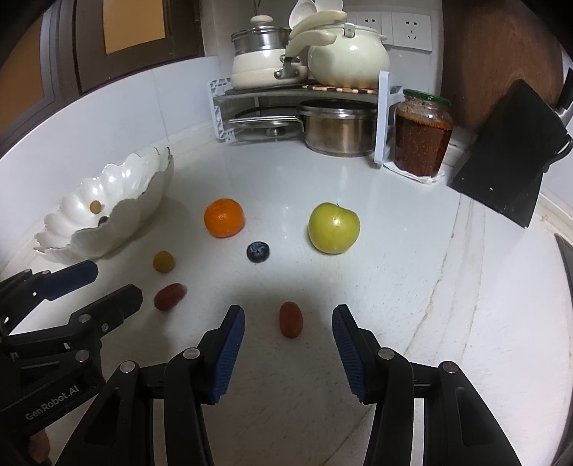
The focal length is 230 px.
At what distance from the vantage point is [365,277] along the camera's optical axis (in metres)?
0.191

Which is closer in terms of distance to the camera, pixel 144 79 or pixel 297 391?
pixel 297 391

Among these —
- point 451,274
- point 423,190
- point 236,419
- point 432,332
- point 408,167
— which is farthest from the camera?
point 408,167

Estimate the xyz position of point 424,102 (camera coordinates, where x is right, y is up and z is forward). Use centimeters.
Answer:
(20.6, 20.2, 25.5)

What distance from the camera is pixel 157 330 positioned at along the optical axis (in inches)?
6.31

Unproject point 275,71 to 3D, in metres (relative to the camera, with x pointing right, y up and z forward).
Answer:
(-0.021, 0.317, 0.363)

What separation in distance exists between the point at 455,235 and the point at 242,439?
0.296 metres

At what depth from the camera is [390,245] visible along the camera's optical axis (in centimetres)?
21.9

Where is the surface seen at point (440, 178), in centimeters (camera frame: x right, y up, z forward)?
(27.6, 10.2, 33.4)

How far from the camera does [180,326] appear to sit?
0.165m

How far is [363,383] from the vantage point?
0.197ft

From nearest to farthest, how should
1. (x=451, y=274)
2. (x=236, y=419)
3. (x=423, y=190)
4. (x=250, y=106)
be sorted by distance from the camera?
1. (x=236, y=419)
2. (x=451, y=274)
3. (x=423, y=190)
4. (x=250, y=106)

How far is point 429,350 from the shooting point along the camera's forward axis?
13.0 cm

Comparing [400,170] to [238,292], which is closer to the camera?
[238,292]

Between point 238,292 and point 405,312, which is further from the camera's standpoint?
point 238,292

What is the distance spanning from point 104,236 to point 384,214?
337mm

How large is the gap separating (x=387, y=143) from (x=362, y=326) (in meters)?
0.314

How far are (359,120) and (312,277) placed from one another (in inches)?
11.77

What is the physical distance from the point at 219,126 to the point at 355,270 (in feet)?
1.576

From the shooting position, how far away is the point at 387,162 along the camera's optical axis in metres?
0.363

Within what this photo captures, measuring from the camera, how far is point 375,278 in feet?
0.620

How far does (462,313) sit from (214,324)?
0.703 ft

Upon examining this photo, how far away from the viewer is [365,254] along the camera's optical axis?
0.212 m
